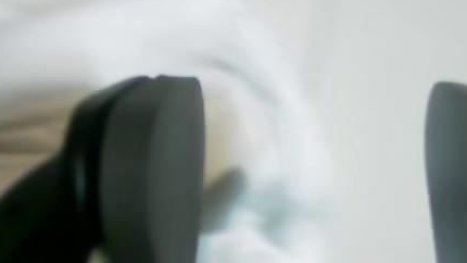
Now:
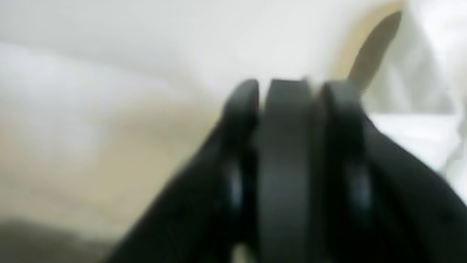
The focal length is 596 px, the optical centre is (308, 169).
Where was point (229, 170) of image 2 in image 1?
on the gripper
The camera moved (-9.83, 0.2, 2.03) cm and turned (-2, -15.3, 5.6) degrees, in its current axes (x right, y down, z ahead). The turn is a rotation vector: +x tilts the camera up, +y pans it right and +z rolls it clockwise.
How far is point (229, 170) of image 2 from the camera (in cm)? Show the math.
Same point in image 1: it moves with the camera, so can't triangulate
Depth by eye ≈ 9.4 cm
